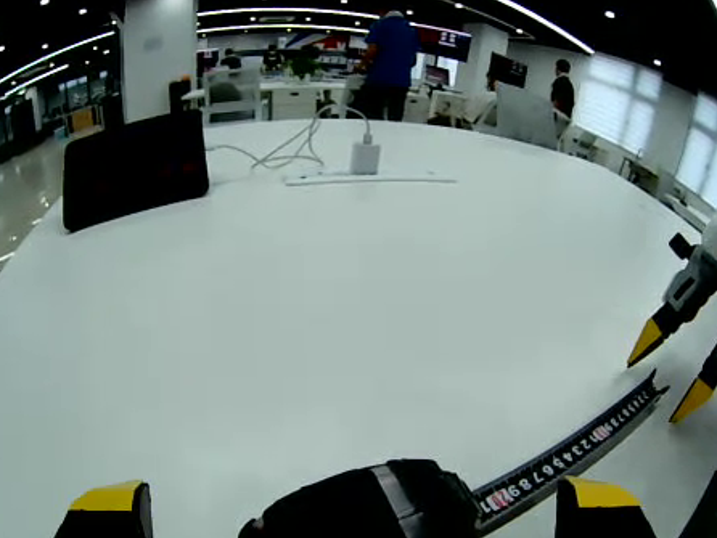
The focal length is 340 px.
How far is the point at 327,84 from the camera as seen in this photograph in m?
3.103

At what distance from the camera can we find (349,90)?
10.054 feet

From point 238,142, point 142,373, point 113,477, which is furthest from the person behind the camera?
point 238,142

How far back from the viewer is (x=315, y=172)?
0.544m

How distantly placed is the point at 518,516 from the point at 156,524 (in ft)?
0.641

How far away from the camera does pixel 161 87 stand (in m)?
4.152

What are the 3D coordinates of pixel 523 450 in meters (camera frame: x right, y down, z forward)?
(0.103, 0.109, 0.171)

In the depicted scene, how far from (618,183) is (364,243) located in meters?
1.393

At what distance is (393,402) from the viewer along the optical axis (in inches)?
7.80

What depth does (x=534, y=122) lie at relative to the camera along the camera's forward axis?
1.402 metres

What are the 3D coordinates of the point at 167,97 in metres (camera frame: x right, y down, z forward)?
(-2.962, -2.818, 4.283)

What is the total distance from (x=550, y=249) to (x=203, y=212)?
458 millimetres

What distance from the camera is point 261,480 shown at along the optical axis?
0.147 meters

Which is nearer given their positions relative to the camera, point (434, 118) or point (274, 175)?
point (274, 175)

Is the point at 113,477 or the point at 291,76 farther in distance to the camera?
the point at 291,76

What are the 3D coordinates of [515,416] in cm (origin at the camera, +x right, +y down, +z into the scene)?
(10.4, 9.5, 19.3)

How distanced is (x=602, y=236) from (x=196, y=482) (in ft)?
2.206

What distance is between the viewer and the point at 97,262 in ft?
0.970

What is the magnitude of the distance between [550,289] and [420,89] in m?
3.660

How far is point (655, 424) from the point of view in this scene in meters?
0.182

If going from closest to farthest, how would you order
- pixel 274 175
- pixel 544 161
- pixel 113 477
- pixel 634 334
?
1. pixel 113 477
2. pixel 634 334
3. pixel 274 175
4. pixel 544 161

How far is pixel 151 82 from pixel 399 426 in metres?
5.919

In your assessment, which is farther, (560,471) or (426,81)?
(426,81)
